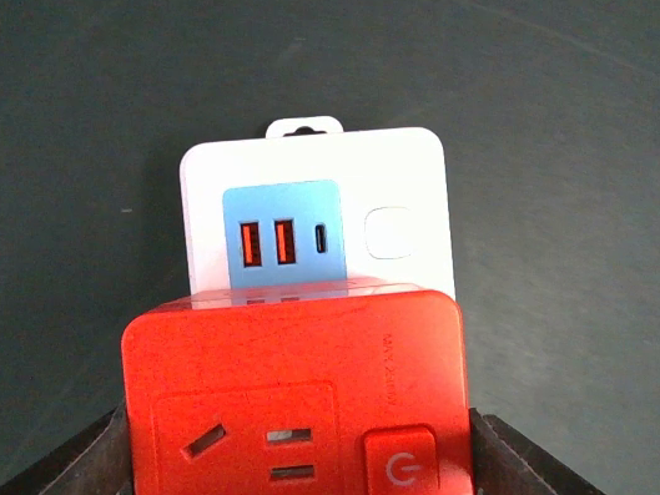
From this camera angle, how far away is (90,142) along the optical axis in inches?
6.46

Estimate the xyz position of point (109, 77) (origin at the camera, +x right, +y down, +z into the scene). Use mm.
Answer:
(-75, -58, 166)

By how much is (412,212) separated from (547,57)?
0.089 metres

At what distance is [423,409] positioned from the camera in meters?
0.084

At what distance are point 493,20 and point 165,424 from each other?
0.174 meters

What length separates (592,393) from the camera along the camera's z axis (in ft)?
0.600

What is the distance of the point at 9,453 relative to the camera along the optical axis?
158 mm

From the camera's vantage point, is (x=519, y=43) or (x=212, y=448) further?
(x=519, y=43)

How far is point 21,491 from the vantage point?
0.191 ft

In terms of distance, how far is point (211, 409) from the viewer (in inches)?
3.16

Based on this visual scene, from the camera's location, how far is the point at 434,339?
3.32 inches

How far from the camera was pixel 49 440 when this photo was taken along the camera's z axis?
15.9 cm

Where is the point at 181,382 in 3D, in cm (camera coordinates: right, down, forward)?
(-2.5, 2.3, 8.0)

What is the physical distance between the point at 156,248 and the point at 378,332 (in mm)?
108

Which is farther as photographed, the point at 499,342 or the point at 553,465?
the point at 499,342

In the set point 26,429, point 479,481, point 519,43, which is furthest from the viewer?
point 519,43

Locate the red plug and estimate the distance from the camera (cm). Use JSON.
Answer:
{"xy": [297, 415], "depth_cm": 8.1}

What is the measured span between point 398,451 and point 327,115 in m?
0.123
